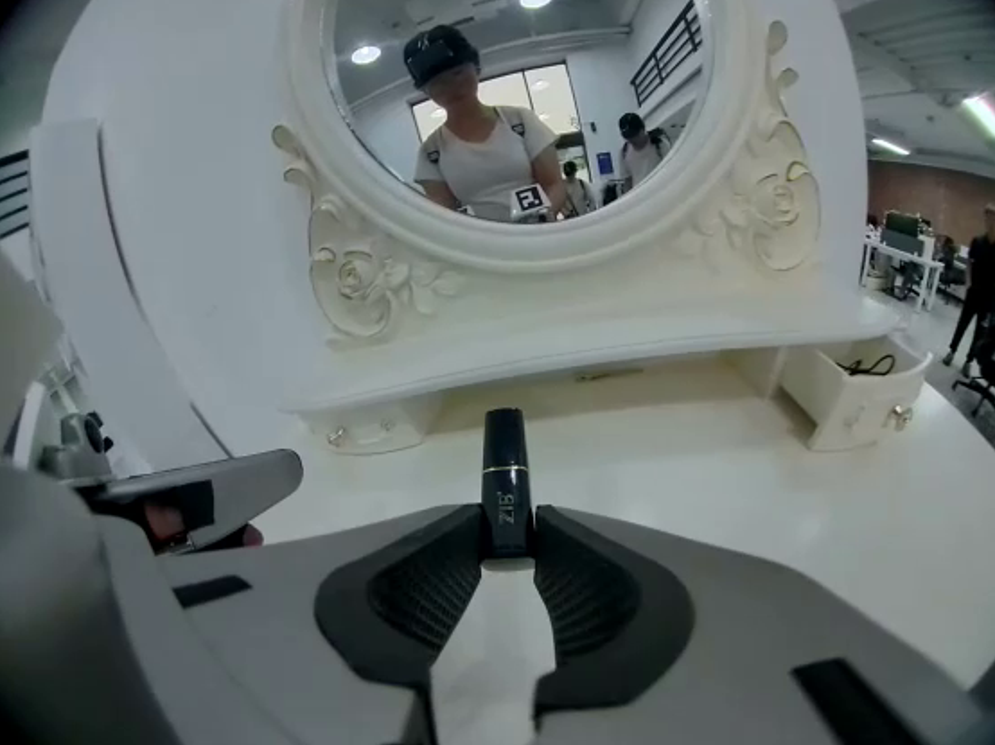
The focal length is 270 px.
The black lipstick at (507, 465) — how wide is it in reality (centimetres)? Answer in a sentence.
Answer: I'd say 2.1 cm.
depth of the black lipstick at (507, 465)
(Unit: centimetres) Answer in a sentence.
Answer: It's about 12.1 cm away.
